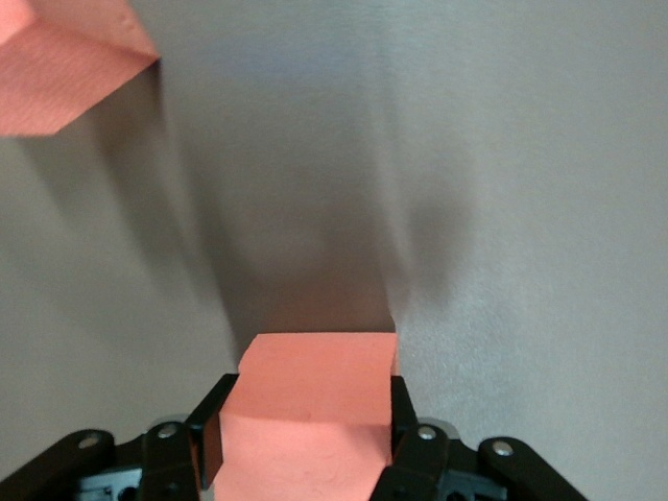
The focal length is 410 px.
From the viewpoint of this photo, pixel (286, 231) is 16.8 centimetres away.
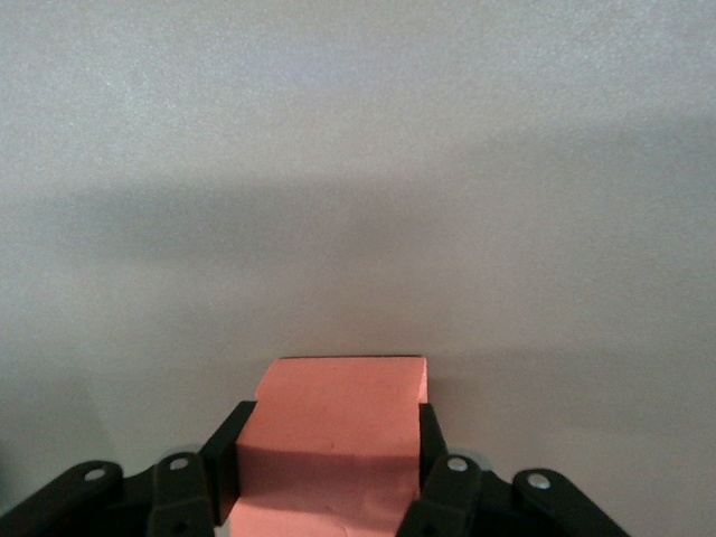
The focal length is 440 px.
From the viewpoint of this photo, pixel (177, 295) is 17.7 centimetres away.
